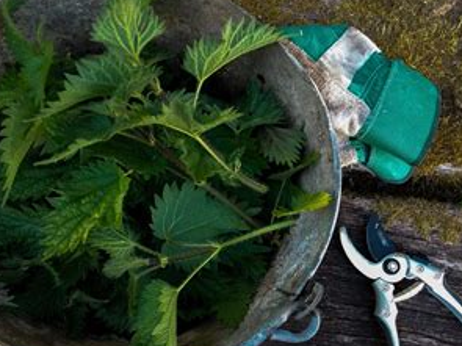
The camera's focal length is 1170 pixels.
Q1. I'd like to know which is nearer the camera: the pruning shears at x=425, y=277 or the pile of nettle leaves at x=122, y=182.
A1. Looks like the pile of nettle leaves.

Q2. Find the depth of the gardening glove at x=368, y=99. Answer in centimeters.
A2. The camera is 103.9 cm from the gardening glove at x=368, y=99.

